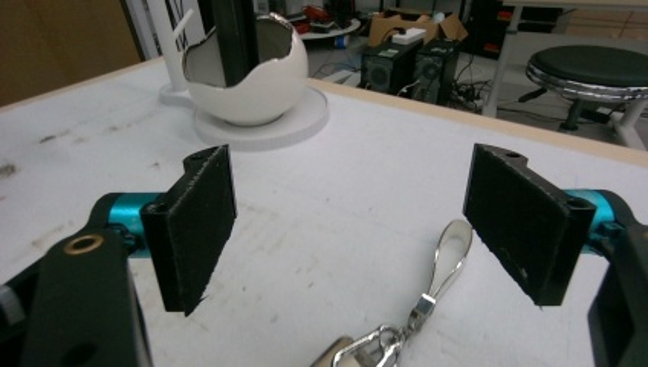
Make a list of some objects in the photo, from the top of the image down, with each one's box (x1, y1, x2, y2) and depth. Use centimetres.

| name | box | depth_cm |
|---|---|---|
| cardboard box | [368, 9, 468, 47] | 243.0 |
| white cracked egg bowl | [182, 14, 307, 127] | 32.9 |
| black computer tower | [411, 40, 460, 106] | 159.9 |
| black computer tower | [361, 40, 423, 95] | 154.7 |
| black round stool | [526, 46, 648, 132] | 84.5 |
| white round base | [159, 84, 194, 109] | 45.6 |
| white round base | [196, 87, 329, 151] | 39.3 |
| silver keychain | [312, 220, 472, 367] | 17.5 |

